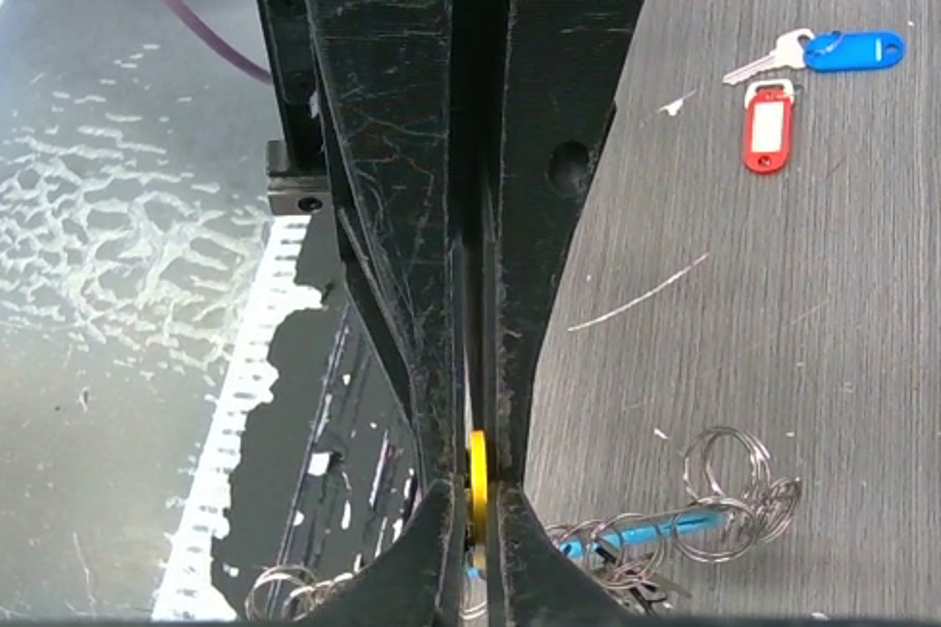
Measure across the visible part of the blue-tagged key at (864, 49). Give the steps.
Actual size ≈ 4.9 cm
Edge pixels: (803, 53), (903, 47)
Size in pixels = √((903 − 803)² + (53 − 47)²) = 100 px
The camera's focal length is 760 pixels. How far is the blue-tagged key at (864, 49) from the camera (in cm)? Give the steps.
Depth = focal length × actual size ÷ size in pixels = 760 × 4.9 ÷ 100 = 37.2 cm
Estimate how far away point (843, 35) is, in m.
0.399
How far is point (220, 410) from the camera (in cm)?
42.6
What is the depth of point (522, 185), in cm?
13.2
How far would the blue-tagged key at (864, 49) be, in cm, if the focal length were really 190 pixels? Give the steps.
Depth = focal length × actual size ÷ size in pixels = 190 × 4.9 ÷ 100 = 9.3 cm
